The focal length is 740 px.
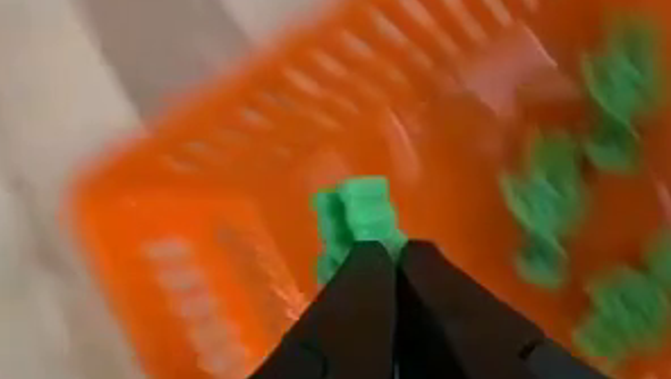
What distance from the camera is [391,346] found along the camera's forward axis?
0.075 m

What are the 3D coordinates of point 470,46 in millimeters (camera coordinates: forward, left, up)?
(175, -32, 34)

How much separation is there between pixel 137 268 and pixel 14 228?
0.089 metres

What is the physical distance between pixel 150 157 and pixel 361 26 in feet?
0.169

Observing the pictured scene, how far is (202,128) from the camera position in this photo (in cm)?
15.1

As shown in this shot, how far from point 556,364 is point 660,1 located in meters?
0.128

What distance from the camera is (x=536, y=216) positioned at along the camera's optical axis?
17.8 cm

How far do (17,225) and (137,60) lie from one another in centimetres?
6.6

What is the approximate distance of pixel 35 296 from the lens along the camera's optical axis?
229mm

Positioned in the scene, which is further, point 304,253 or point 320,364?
point 304,253

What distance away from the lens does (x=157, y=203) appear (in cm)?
17.2

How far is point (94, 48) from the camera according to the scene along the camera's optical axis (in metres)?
0.218

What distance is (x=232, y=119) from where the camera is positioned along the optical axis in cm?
15.4

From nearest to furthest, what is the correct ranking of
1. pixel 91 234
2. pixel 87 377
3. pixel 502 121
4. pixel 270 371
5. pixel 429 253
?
pixel 270 371
pixel 429 253
pixel 91 234
pixel 502 121
pixel 87 377

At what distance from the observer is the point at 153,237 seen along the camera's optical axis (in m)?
0.166

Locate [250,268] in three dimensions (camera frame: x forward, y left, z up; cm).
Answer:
(19.7, 2.3, -2.1)

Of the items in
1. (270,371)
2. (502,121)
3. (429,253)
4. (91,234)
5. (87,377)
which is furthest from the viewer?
(87,377)

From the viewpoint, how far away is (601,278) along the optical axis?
0.175 metres

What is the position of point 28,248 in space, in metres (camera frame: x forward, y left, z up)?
(0.229, 0.095, -0.018)

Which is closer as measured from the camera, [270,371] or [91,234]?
[270,371]

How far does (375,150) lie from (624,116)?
0.200 ft

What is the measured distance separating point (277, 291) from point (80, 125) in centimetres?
8.0

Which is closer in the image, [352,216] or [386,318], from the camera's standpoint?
[386,318]
